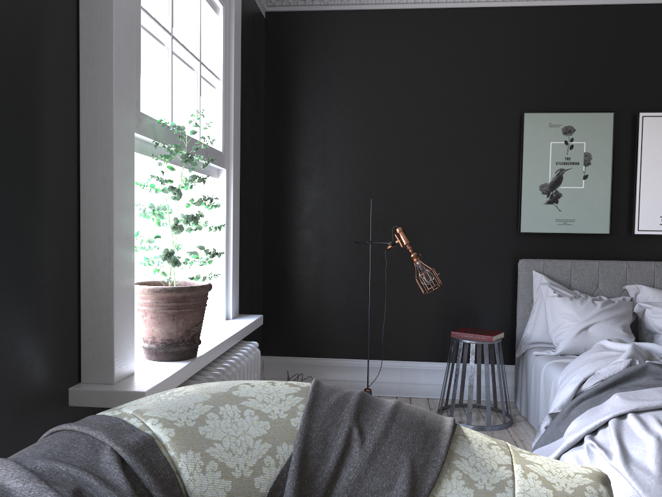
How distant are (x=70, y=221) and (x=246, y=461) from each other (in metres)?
1.35

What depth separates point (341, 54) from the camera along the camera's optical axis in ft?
17.2

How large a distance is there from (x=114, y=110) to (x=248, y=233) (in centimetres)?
271

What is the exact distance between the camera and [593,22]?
5010mm

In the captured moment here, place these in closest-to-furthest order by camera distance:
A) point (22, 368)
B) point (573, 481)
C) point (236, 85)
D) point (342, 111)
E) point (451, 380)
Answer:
point (573, 481)
point (22, 368)
point (236, 85)
point (451, 380)
point (342, 111)

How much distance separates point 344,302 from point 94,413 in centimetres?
322

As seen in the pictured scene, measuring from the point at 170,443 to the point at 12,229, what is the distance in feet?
3.45

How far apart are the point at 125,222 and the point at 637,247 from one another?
450cm

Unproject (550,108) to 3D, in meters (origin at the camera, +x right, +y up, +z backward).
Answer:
(1.94, 1.34, -5.08)

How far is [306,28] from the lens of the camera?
207 inches

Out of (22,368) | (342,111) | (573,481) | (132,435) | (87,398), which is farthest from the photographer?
(342,111)

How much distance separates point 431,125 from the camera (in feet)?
17.0

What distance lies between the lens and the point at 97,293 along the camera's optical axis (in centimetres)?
216

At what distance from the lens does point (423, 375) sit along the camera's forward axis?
527cm

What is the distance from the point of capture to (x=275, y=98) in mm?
5309

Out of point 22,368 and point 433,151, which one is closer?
point 22,368

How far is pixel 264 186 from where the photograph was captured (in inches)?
211

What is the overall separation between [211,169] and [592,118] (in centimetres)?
340

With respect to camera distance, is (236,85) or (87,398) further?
(236,85)

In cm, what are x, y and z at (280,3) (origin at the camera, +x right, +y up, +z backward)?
(-46, 234, -524)

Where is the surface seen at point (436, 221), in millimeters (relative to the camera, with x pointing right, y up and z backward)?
(962, 349, -5217)

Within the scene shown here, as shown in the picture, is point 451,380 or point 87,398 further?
point 451,380

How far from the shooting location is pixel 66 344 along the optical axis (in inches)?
82.3
